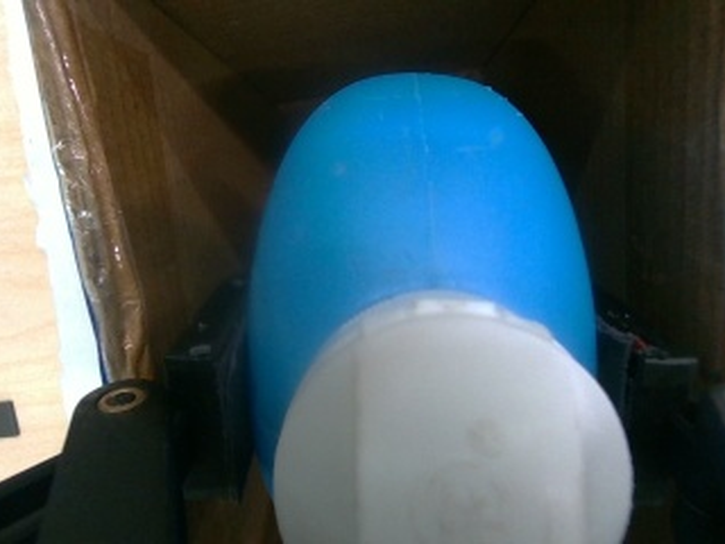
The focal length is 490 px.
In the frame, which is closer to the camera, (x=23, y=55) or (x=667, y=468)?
(x=667, y=468)

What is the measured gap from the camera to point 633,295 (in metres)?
0.085

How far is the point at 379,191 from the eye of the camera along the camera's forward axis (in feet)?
0.201

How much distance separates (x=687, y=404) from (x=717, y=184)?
3.2 cm

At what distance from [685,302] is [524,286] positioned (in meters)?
0.028

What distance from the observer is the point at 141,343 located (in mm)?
70

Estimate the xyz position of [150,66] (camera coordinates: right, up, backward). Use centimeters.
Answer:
(-3.6, 3.5, -8.3)

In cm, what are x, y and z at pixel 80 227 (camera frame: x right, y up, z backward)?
(-3.7, 0.6, -6.4)

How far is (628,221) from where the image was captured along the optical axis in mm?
84

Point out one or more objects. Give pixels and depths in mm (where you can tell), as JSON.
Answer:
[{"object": "white cap", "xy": [454, 431]}, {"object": "blue bottle", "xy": [420, 214], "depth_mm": 60}]

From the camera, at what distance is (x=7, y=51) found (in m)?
0.246

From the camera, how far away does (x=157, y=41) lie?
8.6 cm

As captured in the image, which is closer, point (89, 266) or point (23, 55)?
point (89, 266)

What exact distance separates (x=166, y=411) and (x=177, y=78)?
0.064 m

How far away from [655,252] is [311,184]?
55 millimetres

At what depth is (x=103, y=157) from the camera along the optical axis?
0.213 feet

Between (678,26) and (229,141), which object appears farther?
(229,141)

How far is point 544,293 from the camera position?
6.4 centimetres
